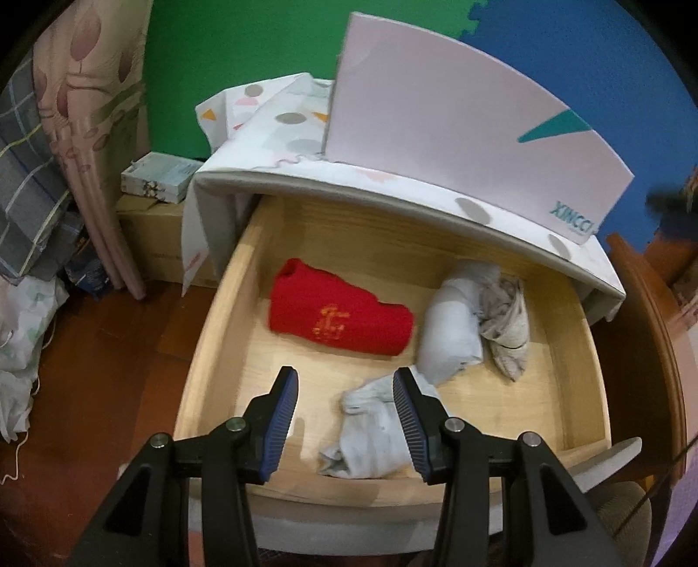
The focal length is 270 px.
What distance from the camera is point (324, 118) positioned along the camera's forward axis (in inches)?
8.99

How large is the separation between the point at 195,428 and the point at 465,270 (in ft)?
0.94

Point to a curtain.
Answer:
[87,130]

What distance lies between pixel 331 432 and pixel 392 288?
0.549ft

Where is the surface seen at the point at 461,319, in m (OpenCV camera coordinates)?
(0.108, 0.018, 0.231)

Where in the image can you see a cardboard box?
(148, 235)

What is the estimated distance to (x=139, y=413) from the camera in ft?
1.32

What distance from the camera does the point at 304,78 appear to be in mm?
309

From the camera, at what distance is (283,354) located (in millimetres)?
232

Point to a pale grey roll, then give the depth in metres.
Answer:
(449, 331), 0.223 metres

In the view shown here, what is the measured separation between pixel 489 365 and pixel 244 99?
51.5 cm

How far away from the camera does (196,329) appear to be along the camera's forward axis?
1.772 ft

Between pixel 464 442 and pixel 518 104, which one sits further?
pixel 518 104

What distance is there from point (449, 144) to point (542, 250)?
0.12 metres

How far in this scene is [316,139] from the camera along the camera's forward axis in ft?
0.64

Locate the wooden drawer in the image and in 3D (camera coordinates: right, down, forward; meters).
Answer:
[209,349], at (-0.084, 0.031, 0.150)

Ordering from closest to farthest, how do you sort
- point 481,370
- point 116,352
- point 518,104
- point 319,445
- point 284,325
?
point 518,104 → point 319,445 → point 284,325 → point 481,370 → point 116,352

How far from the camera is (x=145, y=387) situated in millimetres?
438

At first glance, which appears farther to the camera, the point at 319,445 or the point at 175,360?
the point at 175,360

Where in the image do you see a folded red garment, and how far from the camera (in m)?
(340, 320), 0.213 m

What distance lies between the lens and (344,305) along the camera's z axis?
215mm

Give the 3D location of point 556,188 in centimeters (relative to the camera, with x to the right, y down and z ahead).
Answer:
(18.2, -9.6, 16.2)
